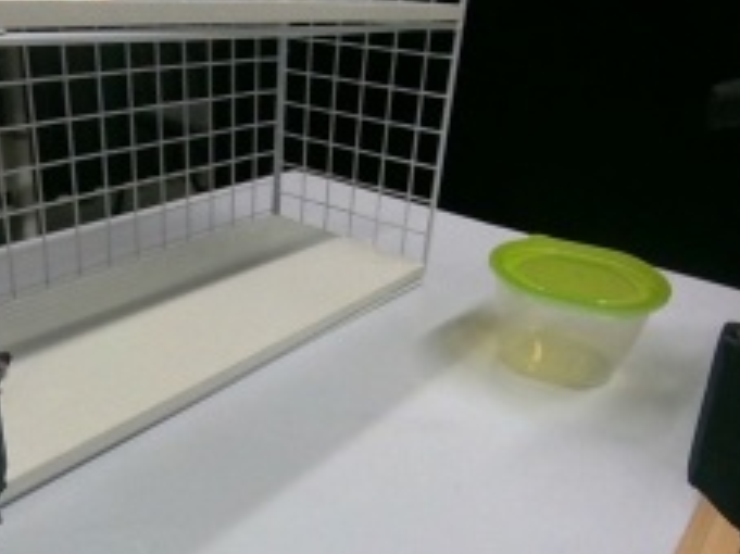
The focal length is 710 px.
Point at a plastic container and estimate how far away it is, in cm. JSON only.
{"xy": [575, 307], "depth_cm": 38.7}
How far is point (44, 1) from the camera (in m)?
0.246
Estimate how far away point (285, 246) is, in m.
0.565
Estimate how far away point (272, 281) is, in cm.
50.4
